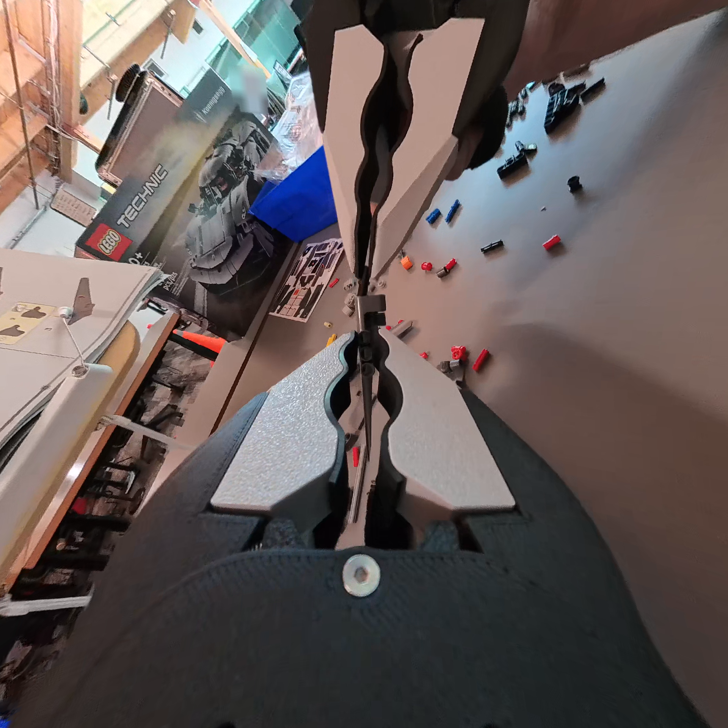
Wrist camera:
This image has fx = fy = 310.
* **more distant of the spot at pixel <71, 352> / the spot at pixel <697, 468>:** the spot at pixel <71, 352>
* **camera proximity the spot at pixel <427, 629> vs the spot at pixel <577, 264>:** the spot at pixel <427, 629>
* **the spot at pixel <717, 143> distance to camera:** 16.9 centimetres
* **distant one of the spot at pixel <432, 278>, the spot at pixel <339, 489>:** the spot at pixel <432, 278>
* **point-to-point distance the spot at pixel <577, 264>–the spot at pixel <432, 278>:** 11.7 centimetres
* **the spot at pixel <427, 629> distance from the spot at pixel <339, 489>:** 3.6 centimetres
